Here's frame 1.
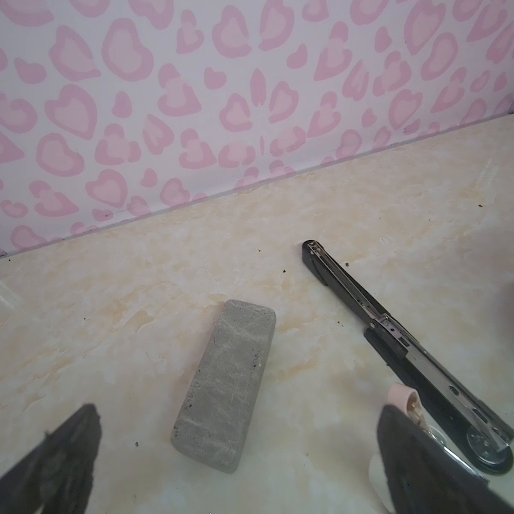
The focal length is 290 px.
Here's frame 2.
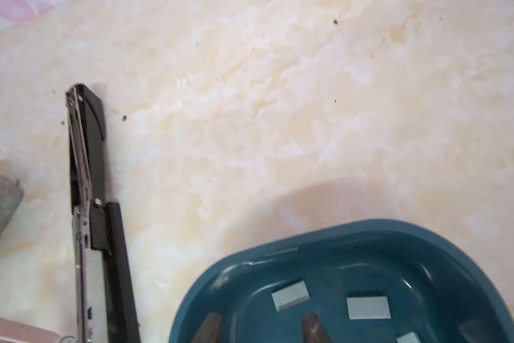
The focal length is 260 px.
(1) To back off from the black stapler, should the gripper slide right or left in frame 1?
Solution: left
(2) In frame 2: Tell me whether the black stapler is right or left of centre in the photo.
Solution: left
